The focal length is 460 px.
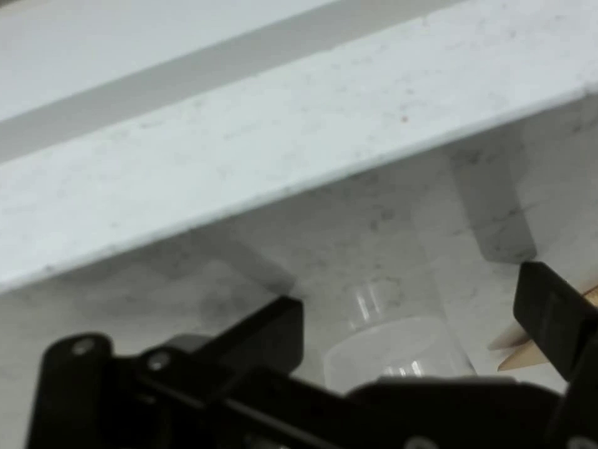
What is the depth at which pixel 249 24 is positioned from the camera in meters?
0.152

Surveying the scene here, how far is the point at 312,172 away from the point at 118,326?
0.072 m

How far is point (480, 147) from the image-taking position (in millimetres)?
95

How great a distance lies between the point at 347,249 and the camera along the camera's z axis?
0.386ft

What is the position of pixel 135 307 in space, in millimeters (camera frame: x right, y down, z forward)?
(-42, 22, 119)

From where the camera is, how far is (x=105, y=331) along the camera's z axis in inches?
4.95

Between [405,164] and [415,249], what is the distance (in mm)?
38

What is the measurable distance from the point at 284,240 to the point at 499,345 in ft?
0.591

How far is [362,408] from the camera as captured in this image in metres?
0.077

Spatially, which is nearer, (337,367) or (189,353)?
(189,353)

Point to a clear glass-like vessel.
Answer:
(394,349)

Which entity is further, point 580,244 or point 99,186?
point 580,244

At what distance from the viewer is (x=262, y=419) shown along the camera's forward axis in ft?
0.287

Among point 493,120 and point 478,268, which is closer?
point 493,120

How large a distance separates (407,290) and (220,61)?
0.097 m

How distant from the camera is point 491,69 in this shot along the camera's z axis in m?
0.094

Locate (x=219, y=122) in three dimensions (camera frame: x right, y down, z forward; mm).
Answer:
(-18, -23, 105)

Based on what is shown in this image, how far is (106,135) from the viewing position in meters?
0.112
